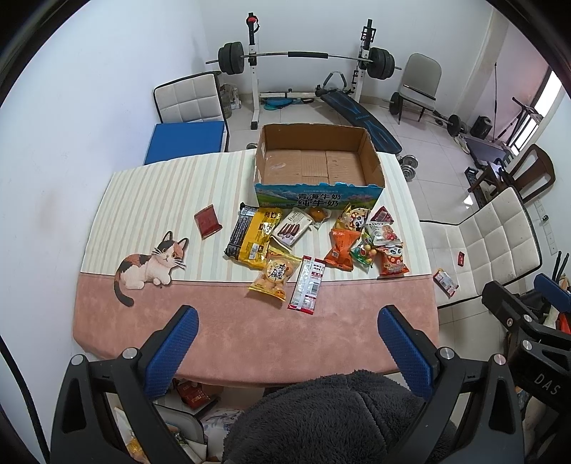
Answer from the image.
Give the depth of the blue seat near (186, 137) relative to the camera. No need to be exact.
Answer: about 1008 millimeters
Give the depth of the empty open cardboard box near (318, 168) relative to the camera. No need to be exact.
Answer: about 667 millimeters
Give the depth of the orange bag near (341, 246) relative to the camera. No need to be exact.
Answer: about 526 millimeters
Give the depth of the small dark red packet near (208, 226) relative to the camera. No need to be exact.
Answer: about 589 millimeters
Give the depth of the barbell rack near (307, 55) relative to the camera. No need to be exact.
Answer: about 1330 millimeters
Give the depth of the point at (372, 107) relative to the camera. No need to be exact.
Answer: about 2018 millimeters
